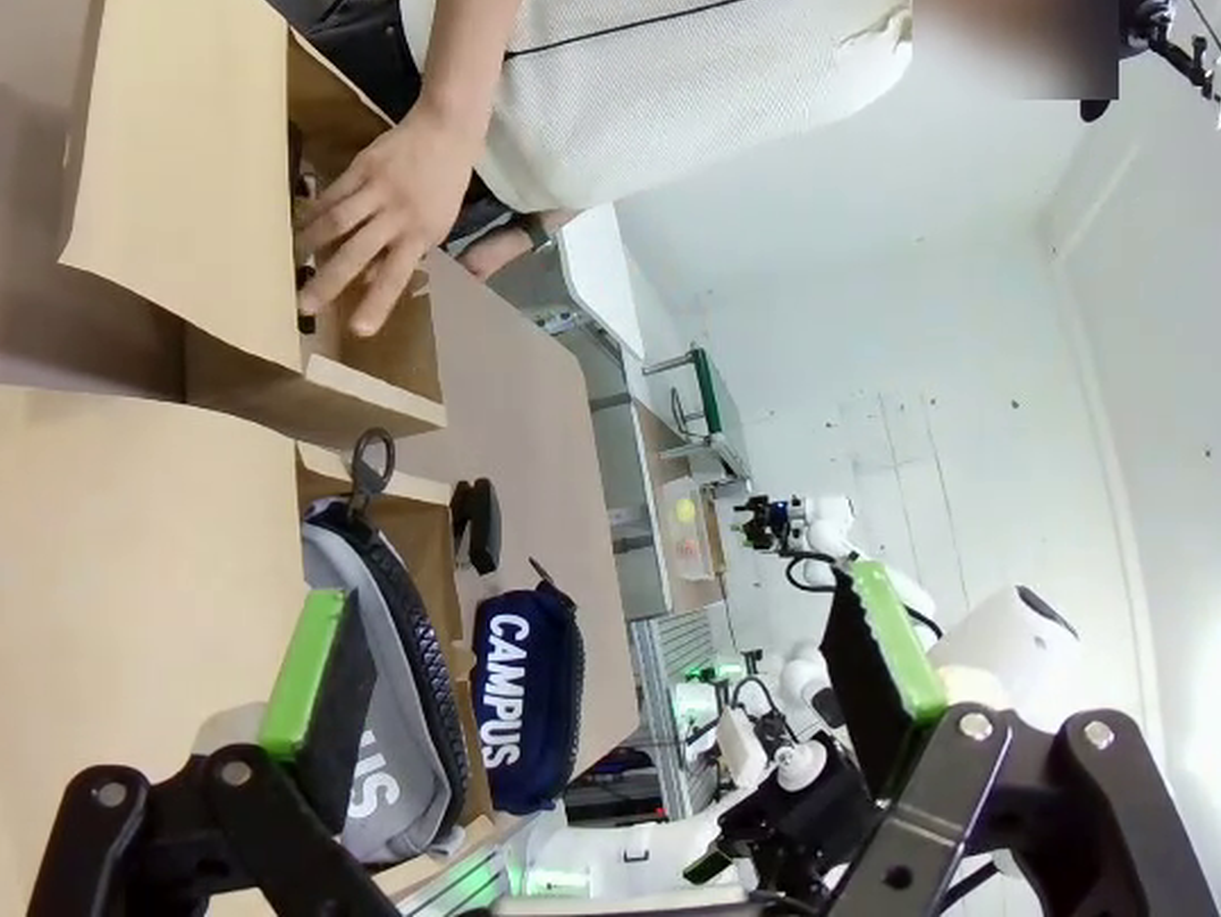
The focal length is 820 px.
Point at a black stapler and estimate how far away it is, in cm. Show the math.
Position in the image: (477, 523)
Edges: (472, 482), (481, 575)
Span in pixels = √((481 − 472)² + (575 − 482)²) = 93 px
Physical span ≈ 8.9 cm
Depth = focal length × physical span ÷ span in pixels = 820 × 8.9 ÷ 93 = 78.5 cm
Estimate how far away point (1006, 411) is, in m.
3.401
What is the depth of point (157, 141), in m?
0.314
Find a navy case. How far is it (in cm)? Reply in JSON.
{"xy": [511, 672], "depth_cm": 73.2}
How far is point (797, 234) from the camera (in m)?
3.648
